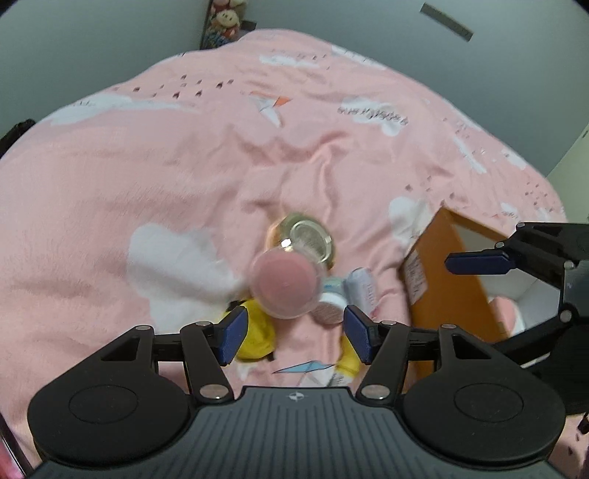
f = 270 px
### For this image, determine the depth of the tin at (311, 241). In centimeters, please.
29.8 centimeters

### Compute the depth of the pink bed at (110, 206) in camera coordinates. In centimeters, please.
14.4 centimeters

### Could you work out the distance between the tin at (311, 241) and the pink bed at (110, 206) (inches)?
8.1 inches

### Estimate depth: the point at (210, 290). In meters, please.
0.206 meters

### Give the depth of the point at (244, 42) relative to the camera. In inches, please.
28.2 inches

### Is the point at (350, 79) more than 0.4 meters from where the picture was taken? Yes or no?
Yes

